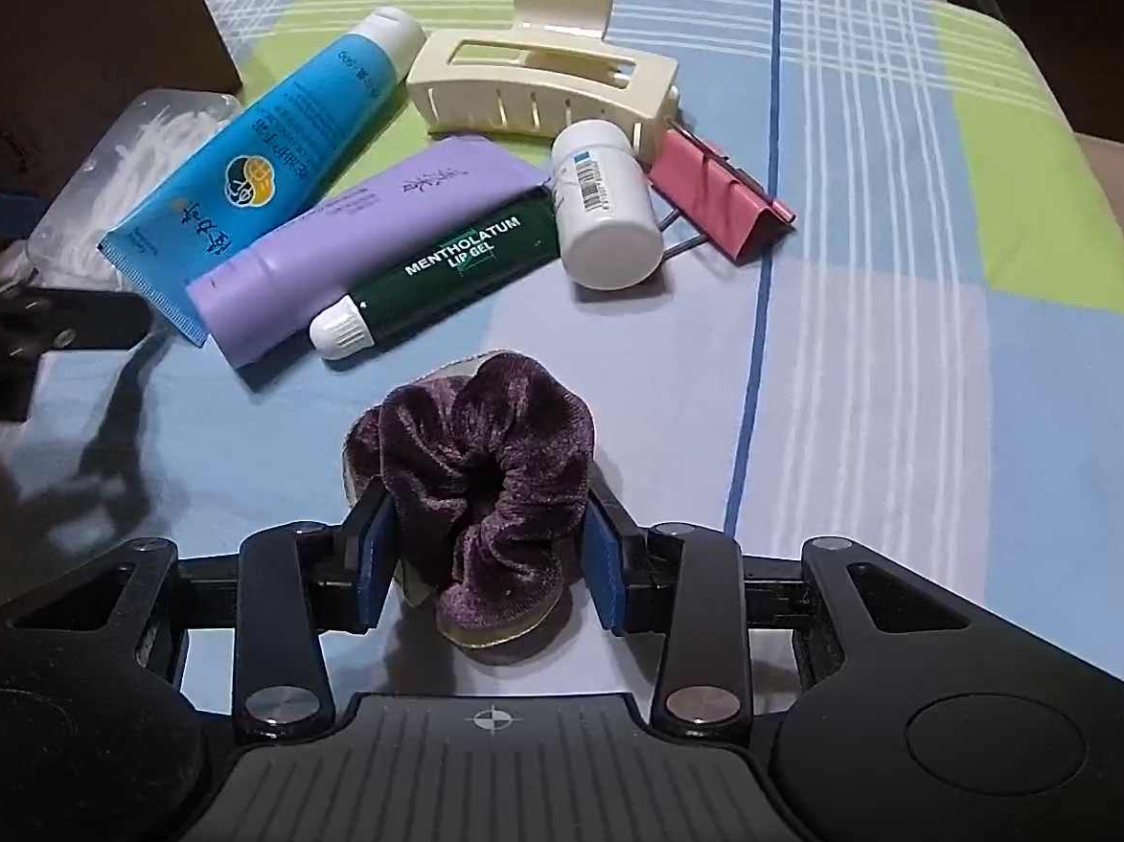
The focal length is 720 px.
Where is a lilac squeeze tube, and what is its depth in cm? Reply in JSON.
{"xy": [359, 247], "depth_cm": 19.9}
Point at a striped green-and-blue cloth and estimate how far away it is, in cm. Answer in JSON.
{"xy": [924, 239], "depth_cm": 19.5}
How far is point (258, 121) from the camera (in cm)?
22.3
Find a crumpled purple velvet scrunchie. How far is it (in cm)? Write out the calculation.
Position in the image: (484, 460)
Opposite edges: (424, 378), (558, 610)
Size in the image = sqrt((558 - 424)^2 + (610 - 378)^2) = 268 px
Real size ≈ 5.1 cm
Depth = focal length * real size / size in the image = 720 * 5.1 / 268 = 13.7 cm
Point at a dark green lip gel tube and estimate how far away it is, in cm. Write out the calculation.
Position in the image: (455, 268)
Opposite edges: (421, 250), (454, 313)
Size in the image = sqrt((454 - 421)^2 + (313 - 250)^2) = 71 px
Real size ≈ 2.0 cm
Depth = focal length * real size / size in the image = 720 * 2.0 / 71 = 20.3 cm
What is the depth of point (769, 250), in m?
0.201
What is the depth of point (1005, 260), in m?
0.186
